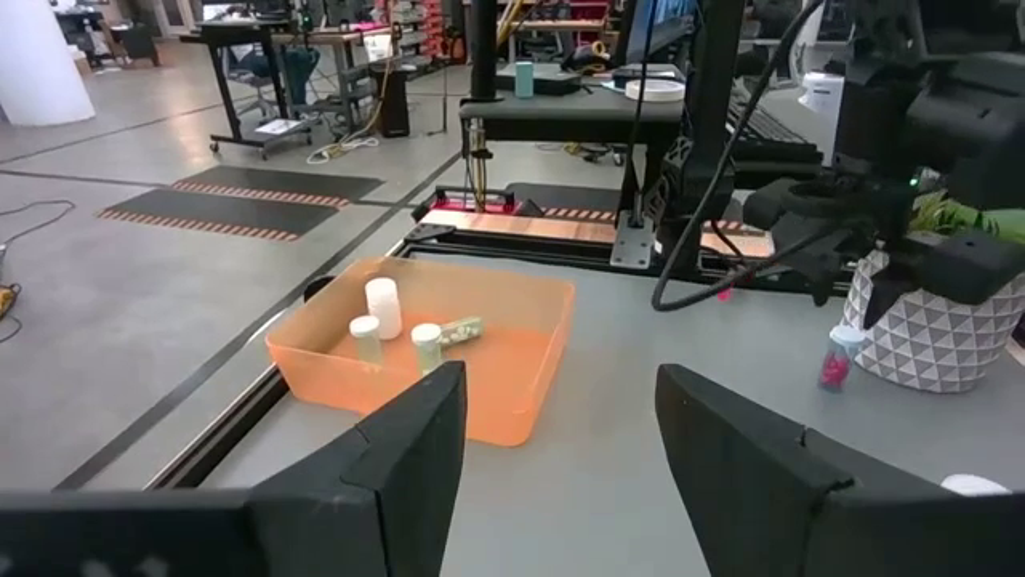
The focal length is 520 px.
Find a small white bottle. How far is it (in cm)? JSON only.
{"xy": [381, 289], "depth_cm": 54.8}
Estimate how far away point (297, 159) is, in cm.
383.5
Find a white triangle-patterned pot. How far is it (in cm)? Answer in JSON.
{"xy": [937, 338], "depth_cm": 45.6}
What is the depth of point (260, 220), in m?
2.909
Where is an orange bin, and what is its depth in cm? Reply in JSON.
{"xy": [521, 303], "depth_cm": 56.3}
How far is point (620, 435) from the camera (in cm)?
44.2
